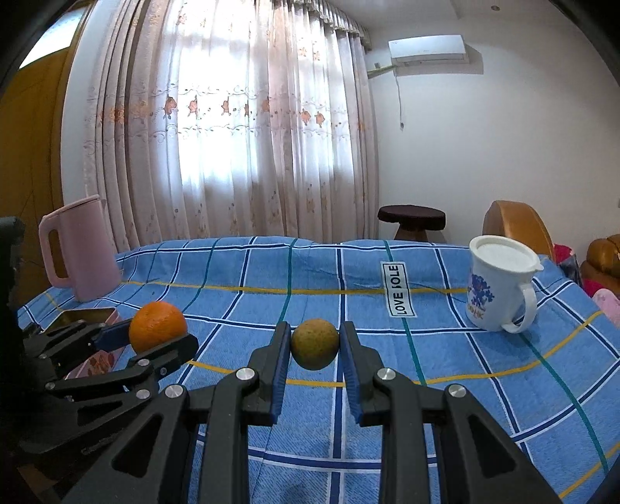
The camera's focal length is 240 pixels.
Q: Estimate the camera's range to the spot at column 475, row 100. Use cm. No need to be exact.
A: 141
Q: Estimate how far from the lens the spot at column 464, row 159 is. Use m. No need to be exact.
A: 1.74
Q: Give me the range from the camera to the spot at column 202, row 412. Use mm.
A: 62
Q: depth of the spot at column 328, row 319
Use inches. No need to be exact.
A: 11
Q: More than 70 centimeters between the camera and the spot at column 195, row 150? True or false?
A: true
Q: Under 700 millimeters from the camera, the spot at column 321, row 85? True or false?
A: false
